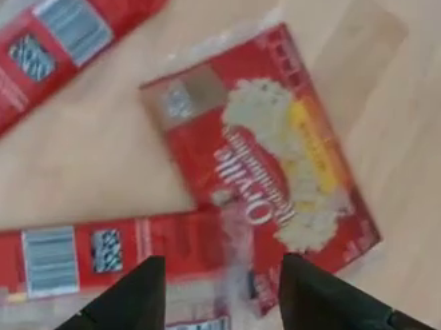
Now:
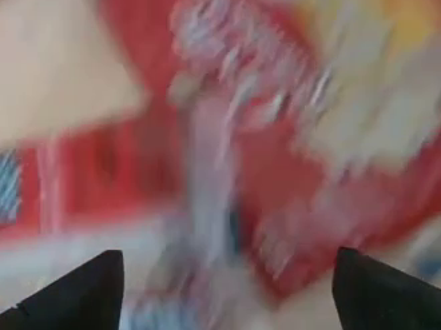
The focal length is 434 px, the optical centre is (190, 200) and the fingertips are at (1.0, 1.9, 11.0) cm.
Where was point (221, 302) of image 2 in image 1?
[238, 321]
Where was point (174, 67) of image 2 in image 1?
[216, 187]
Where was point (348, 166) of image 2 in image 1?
[298, 249]
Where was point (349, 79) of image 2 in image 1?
[301, 204]
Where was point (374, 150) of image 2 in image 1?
[309, 241]
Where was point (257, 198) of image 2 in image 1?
[260, 268]
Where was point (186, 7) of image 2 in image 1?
[223, 151]
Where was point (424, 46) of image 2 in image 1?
[333, 191]
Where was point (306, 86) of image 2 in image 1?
[283, 206]
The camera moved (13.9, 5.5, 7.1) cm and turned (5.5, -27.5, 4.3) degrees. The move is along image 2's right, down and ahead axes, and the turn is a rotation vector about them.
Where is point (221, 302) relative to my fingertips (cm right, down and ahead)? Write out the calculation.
Match in image 1: (238, 321)
Lens distortion: small
Corrected for the turn = (238, 321) rotated by (-5.5, 27.5, -4.3) degrees = (502, 385)
Disparity in x = 502 − 221 = 281 px
Pixels from centre = 502 − 190 = 312 px
Depth = (focal length × move right − pixels from centre × move ahead) ÷ disparity = (434 × 13.9 − 312 × 7.1) ÷ 281 = (6032.6 − 2215.2) ÷ 281 = 3817.4 ÷ 281 = 13.6 cm
Right of the camera = (x − centre x) × depth ÷ focal length = (221 − 190) × 13.6 ÷ 434 = 1.0 cm
Down from the camera = (y − centre y) × depth ÷ focal length = (302 − 200) × 13.6 ÷ 434 = 3.2 cm
Offset = (right, down, depth) − fingertips = (1.0, 3.2, 13.6) − (1.0, 1.9, 11.0) = (0.0, 1.3, 2.6) cm
If I closed now, would that point be between the fingertips? no
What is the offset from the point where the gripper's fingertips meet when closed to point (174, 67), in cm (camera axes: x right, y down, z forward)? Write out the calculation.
Match in image 1: (216, 187)
Lens distortion: small
Corrected for the turn = (216, 187) rotated by (-5.5, 27.5, -4.3) degrees = (451, 220)
Disparity in x = 451 − 174 = 277 px
Pixels from centre = 451 − 190 = 261 px
Depth = (focal length × move right − pixels from centre × move ahead) ÷ disparity = (434 × 13.9 − 261 × 7.1) ÷ 277 = (6032.6 − 1853.1) ÷ 277 = 4179.5 ÷ 277 = 15.1 cm
Right of the camera = (x − centre x) × depth ÷ focal length = (174 − 190) × 15.1 ÷ 434 = -0.6 cm
Down from the camera = (y − centre y) × depth ÷ focal length = (67 − 200) × 15.1 ÷ 434 = -4.6 cm
Offset = (right, down, depth) − fingertips = (-0.6, -4.6, 15.1) − (1.0, 1.9, 11.0) = (-1.6, -6.5, 4.1) cm
If I closed now, would that point be between the fingertips? no
